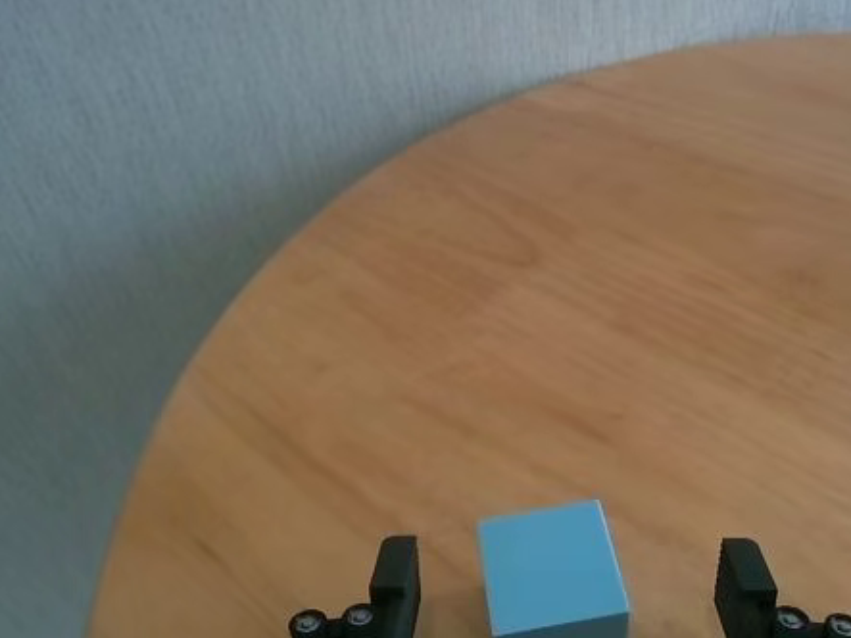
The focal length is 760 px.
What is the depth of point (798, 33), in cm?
46.5
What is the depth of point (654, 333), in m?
0.266
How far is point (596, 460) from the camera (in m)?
0.228
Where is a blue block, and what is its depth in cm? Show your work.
Pixel: (558, 602)
Edge pixels: (489, 606), (622, 583)
Span in pixels = √((622 - 489)² + (606 - 583)²) = 135 px
Physical span ≈ 2.9 cm
Distance from the camera = focal length × physical span / span in pixels = 760 × 2.9 / 135 = 16.3 cm
